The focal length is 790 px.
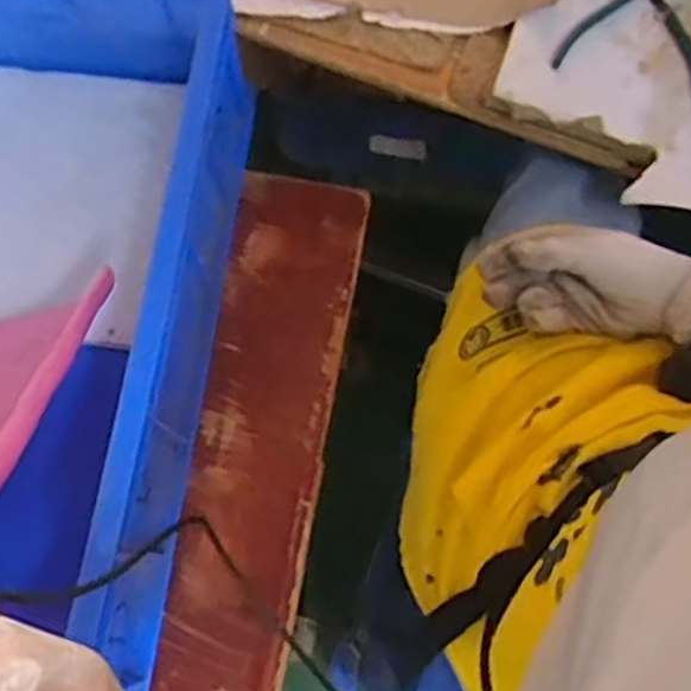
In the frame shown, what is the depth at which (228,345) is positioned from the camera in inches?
28.75

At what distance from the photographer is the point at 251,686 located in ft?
2.169

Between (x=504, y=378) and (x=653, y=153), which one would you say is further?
(x=653, y=153)

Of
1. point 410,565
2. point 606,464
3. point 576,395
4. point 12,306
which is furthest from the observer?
point 12,306

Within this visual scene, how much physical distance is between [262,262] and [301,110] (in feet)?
1.880

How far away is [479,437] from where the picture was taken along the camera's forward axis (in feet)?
1.800

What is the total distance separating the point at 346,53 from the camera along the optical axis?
0.709m

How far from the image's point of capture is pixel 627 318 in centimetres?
57.9

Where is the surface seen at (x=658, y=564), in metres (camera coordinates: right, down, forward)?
(0.098, 0.068, 0.253)

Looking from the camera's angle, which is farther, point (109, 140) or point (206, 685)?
point (109, 140)

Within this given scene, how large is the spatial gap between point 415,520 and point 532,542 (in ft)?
0.370

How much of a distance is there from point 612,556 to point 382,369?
1007 mm

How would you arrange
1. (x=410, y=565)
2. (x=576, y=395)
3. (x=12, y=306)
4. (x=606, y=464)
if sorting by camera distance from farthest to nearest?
(x=12, y=306) → (x=410, y=565) → (x=576, y=395) → (x=606, y=464)

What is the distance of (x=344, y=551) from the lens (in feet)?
4.124

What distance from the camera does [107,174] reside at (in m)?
0.740

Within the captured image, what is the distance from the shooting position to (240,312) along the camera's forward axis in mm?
737

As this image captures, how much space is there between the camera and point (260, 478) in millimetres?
693

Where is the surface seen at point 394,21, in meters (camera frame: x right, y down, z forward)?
(0.046, -0.305, 0.720)

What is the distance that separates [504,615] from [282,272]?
382mm

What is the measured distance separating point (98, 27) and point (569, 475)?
0.566m

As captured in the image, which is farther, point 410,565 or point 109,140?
point 109,140

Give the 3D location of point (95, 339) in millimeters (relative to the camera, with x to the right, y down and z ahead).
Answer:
(-228, -6, 719)

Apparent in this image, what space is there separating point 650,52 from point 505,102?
0.143 meters
